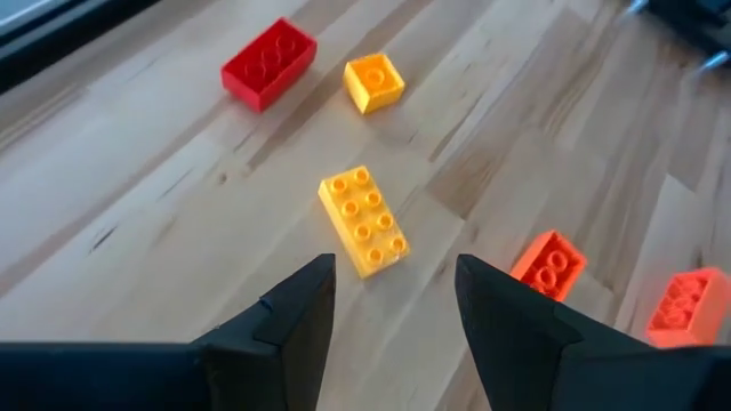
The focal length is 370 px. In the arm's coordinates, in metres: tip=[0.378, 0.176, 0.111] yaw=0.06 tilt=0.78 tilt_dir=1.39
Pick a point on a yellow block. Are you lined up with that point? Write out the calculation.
Yellow block: pixel (363, 220)
Where the gripper would land if lowered straight down: (337, 320)
Gap right in the image ≈ 0.011 m
Gap up in the image ≈ 0.057 m
Image right, in the arm's axes = (cos(yaw), sin(yaw)) = (cos(0.06), sin(0.06)) = (0.998, 0.060)
Image up, in the arm's axes = (-sin(yaw), cos(yaw)) = (-0.060, 0.998)
Move = gap right × image right + gap up × image up = 0.011 × (0.998, 0.060) + 0.057 × (-0.060, 0.998) = (0.008, 0.058) m
New position = tip + move = (0.378, 0.176) + (0.008, 0.058) = (0.386, 0.234) m
Length of the move = √(0.008² + 0.058²) = 0.059 m
Lined up (within 0.02 m)? 0.059 ≥ 0.02, so no
